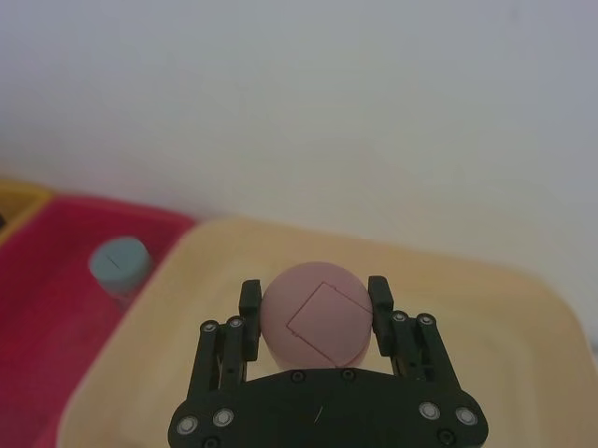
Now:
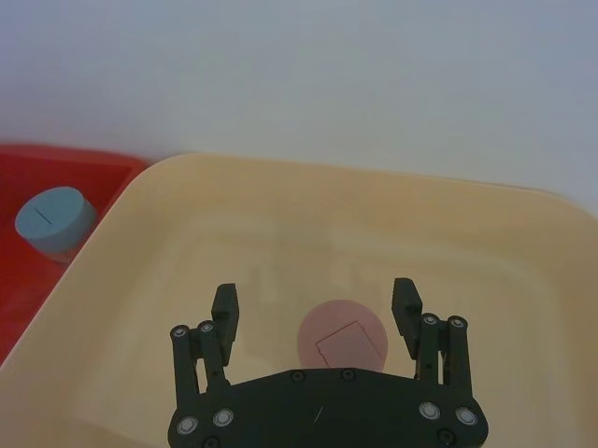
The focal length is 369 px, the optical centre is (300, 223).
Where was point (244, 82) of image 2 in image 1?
[288, 169]
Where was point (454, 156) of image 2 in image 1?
[451, 238]
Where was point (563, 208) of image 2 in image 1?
[539, 287]
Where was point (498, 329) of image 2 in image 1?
[485, 386]
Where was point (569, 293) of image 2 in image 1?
[545, 359]
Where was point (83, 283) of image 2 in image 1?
[141, 320]
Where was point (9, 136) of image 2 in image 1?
[79, 188]
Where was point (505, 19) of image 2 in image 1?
[489, 149]
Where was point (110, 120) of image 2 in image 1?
[170, 185]
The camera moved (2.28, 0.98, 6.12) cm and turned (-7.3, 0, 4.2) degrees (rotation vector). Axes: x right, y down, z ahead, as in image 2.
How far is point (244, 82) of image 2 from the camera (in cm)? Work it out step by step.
Same point in image 1: (288, 169)
Lens distortion: small
Without the rotation = (288, 169) rotated by (7.3, 0, -4.2) degrees = (282, 121)
Shift in y = 121 - 82 = 39 px
Pixels from centre = 121 - 223 = -102 px
Depth = (focal length * move down - pixels from centre * move ahead) / shift = (369 * 0.98 - (-102) * 6.12) / 39 = (361.62 - (-624.24)) / 39 = 985.86 / 39 = 25.3 cm
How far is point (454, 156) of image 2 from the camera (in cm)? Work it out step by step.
Same point in image 1: (451, 238)
Lens distortion: small
Without the rotation = (451, 238) rotated by (7.3, 0, -4.2) degrees = (451, 180)
Shift in y = 180 - 156 = 24 px
Pixels from centre = 180 - 223 = -43 px
Depth = (focal length * move down - pixels from centre * move ahead) / shift = (369 * 0.98 - (-43) * 6.12) / 24 = (361.62 - (-263.16)) / 24 = 624.78 / 24 = 26.0 cm
